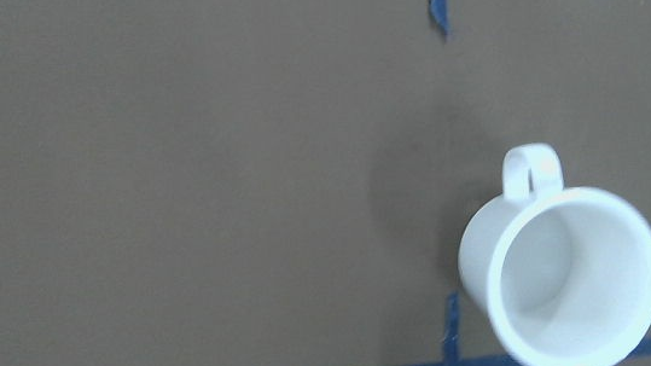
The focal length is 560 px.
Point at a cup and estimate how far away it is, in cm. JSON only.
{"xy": [559, 263], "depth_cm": 30.6}
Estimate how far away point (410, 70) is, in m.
0.310
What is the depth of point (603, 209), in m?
0.264
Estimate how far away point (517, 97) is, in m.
0.318
